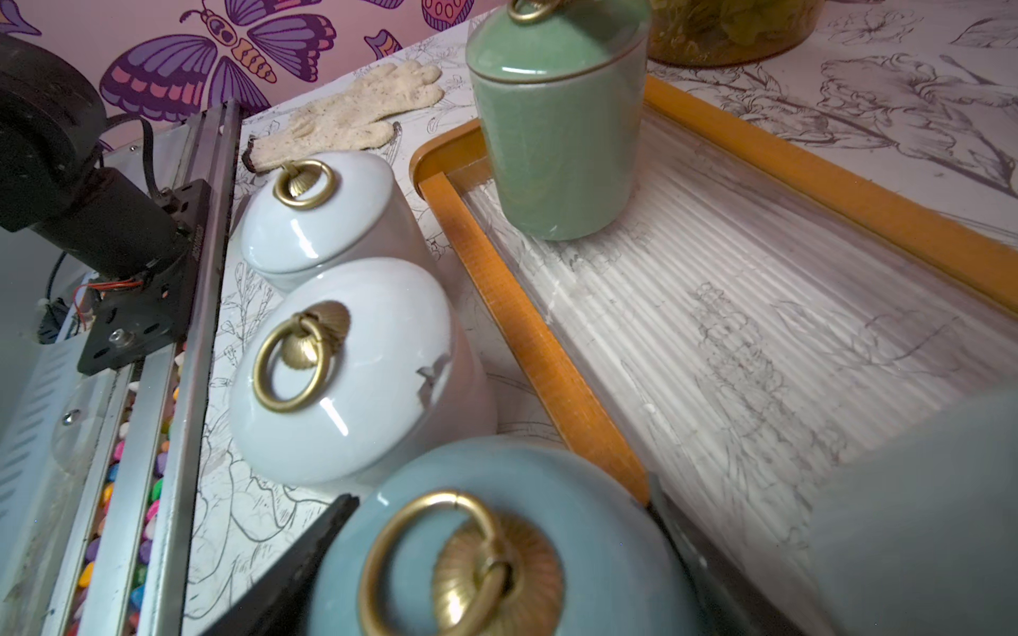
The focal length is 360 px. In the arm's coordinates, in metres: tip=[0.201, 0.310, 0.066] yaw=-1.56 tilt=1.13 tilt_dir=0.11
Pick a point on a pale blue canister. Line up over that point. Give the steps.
Pale blue canister: pixel (418, 551)
Spot straight below the gripper: (502, 516)
Error right in the image ≈ -0.007 m
Error up in the image ≈ -0.011 m
Image right, in the arm's axes = (cos(yaw), sin(yaw)) = (cos(-1.56), sin(-1.56)) = (0.011, -1.000)
Image up, in the arm's axes = (-sin(yaw), cos(yaw)) = (1.000, 0.011)
Move = error right × image right + error up × image up = -0.007 × (0.011, -1.000) + (-0.011) × (1.000, 0.011) = (-0.011, 0.007) m
New position = tip + move = (0.201, 0.310) + (-0.011, 0.007) = (0.190, 0.317) m
Length of the move = √((-0.011)² + 0.007²) = 0.013 m
Lined up before moving (within 0.02 m)? 0.013 < 0.02, so yes
